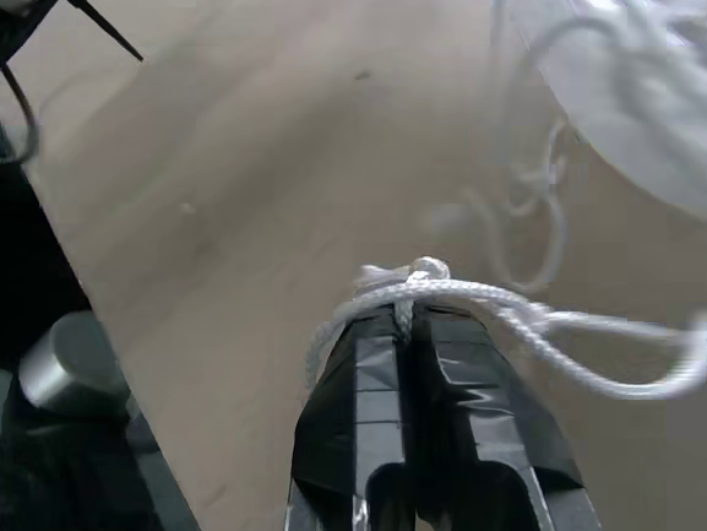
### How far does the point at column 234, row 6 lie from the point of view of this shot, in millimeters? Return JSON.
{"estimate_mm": 286}

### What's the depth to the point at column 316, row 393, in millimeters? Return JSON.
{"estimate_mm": 69}

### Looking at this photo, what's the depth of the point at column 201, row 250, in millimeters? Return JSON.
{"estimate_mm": 211}

